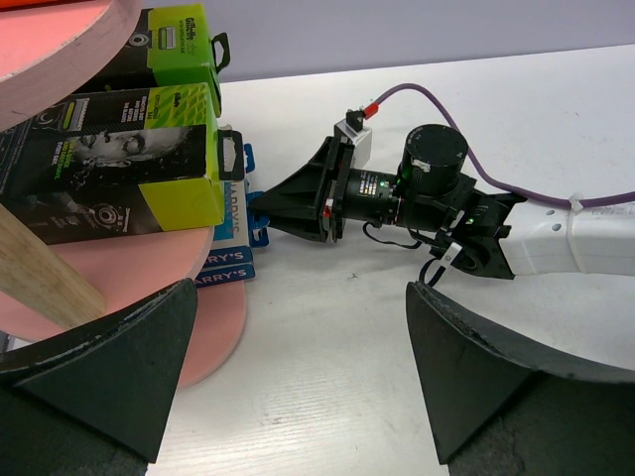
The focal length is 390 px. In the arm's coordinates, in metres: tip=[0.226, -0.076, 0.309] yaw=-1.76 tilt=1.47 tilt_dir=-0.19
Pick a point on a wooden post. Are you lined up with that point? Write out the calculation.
Wooden post: pixel (36, 277)
Going straight down, the gripper lands at: (308, 419)
Error right in the picture ≈ -0.135 m
Error up in the picture ≈ 0.022 m
Picture right, in the arm's axes = (cos(yaw), sin(yaw)) = (cos(-1.76), sin(-1.76)) = (-0.188, -0.982)
Picture up, in the arm's axes = (-sin(yaw), cos(yaw)) = (0.982, -0.188)
Move = error right × picture right + error up × picture up = -0.135 × (-0.188, -0.982) + 0.022 × (0.982, -0.188) = (0.047, 0.128) m
Target = tip + move = (0.226, -0.076) + (0.047, 0.128) = (0.273, 0.052) m
Distance to move = √(0.047² + 0.128²) = 0.136 m
Lined up (within 0.02 m)? 0.136 ≥ 0.02, so no
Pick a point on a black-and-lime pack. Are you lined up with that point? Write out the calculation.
Black-and-lime pack: pixel (115, 163)
Going straight down, the gripper lands at: (308, 419)
Error right in the picture ≈ -0.125 m
Error up in the picture ≈ 0.111 m
Picture right, in the arm's axes = (cos(yaw), sin(yaw)) = (cos(-1.76), sin(-1.76)) = (-0.188, -0.982)
Picture up, in the arm's axes = (-sin(yaw), cos(yaw)) = (0.982, -0.188)
Move = error right × picture right + error up × picture up = -0.125 × (-0.188, -0.982) + 0.111 × (0.982, -0.188) = (0.133, 0.102) m
Target = tip + move = (0.226, -0.076) + (0.133, 0.102) = (0.359, 0.026) m
Distance to move = √(0.133² + 0.102²) = 0.168 m
Lined up (within 0.02 m)? 0.168 ≥ 0.02, so no
